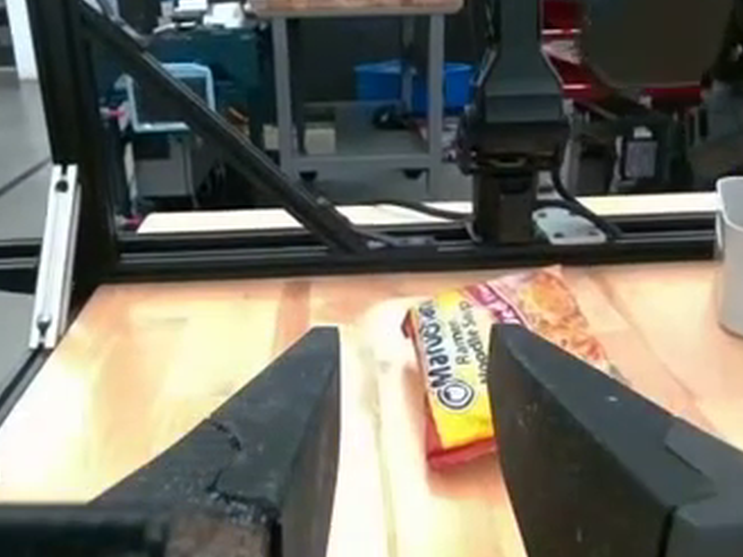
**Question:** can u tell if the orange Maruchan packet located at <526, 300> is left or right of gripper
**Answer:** Right.

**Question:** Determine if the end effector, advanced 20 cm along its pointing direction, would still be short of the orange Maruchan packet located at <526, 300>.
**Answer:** Yes.

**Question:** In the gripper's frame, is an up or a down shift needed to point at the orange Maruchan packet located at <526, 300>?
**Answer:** Down.

